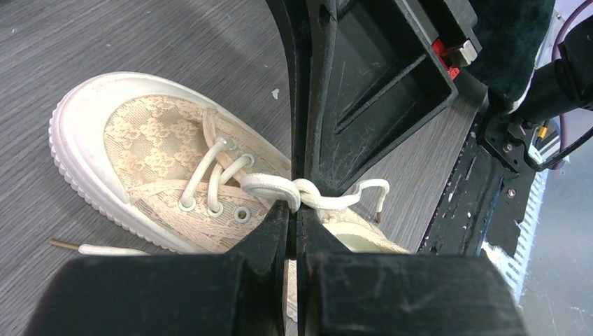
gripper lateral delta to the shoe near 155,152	8.0 centimetres to the left
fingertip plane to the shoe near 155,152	4.0 centimetres
